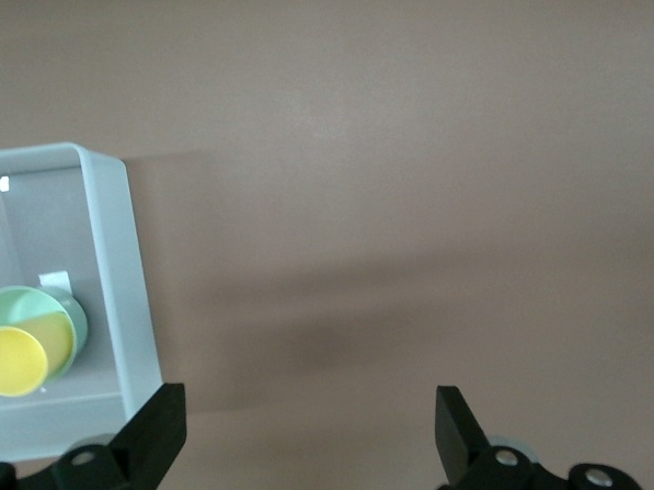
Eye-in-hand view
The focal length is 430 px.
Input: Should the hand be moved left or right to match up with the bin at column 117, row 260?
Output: Confirmed: left.
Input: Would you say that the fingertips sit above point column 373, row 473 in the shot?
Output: Yes.
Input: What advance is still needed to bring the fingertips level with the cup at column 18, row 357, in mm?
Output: About 271 mm along the axis.
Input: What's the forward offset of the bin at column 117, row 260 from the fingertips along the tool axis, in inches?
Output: Still 11.1 in.
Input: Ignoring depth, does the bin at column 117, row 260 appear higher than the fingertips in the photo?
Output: Yes.
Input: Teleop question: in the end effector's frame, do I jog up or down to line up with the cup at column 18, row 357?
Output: The gripper should go down.
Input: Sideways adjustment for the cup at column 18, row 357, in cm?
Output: From here, 32.9 cm to the left.
